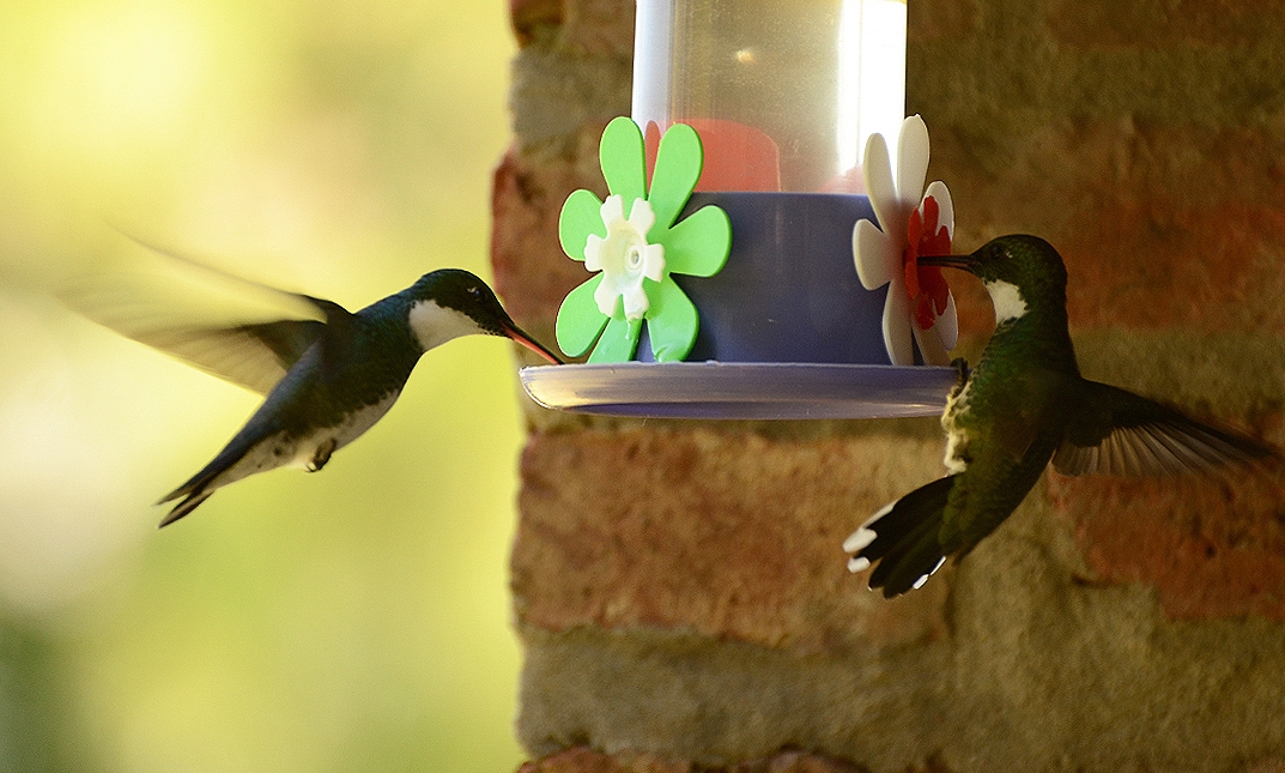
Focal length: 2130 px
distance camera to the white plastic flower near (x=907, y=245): 499 mm.
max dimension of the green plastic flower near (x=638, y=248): 56 mm.
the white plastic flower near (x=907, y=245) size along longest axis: 56 mm.
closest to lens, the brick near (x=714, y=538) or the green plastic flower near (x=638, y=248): The green plastic flower.
